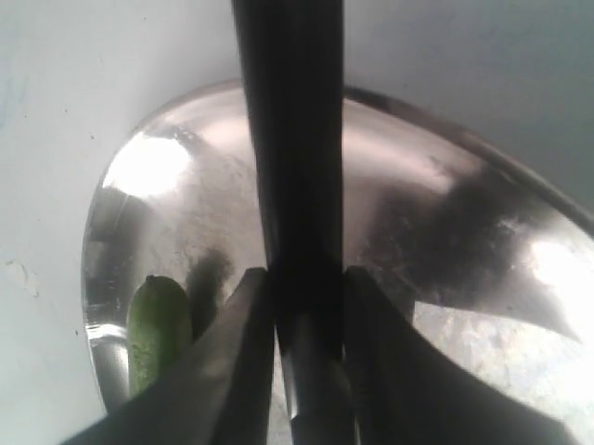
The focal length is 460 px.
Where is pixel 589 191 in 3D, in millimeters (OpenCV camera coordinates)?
(71, -3, 111)

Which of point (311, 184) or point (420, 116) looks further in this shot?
point (420, 116)

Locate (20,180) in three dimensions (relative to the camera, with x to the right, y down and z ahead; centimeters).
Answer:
(-18.8, -1.5, 31.5)

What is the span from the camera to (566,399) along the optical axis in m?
0.123

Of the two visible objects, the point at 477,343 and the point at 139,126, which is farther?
the point at 139,126

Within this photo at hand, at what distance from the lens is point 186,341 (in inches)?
7.46

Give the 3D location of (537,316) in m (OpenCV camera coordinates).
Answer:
(0.064, 0.030, 0.123)

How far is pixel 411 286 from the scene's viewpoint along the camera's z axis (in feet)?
0.469

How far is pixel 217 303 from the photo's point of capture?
0.201 metres

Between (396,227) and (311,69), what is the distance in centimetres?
7.1

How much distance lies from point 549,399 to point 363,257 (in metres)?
0.064

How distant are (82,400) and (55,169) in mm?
163

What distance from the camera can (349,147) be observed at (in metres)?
0.147

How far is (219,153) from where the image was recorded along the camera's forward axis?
188 mm

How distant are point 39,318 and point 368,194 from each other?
0.987ft

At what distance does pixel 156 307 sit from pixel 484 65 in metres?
0.148

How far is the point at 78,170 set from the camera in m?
0.264

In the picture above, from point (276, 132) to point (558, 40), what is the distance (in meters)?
0.072

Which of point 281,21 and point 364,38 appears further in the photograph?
point 364,38

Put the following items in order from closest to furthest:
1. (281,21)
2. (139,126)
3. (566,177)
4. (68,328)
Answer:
1. (281,21)
2. (566,177)
3. (139,126)
4. (68,328)

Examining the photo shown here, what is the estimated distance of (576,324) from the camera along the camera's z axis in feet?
0.386

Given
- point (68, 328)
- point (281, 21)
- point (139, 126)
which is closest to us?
point (281, 21)

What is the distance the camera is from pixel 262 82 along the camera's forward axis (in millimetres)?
89
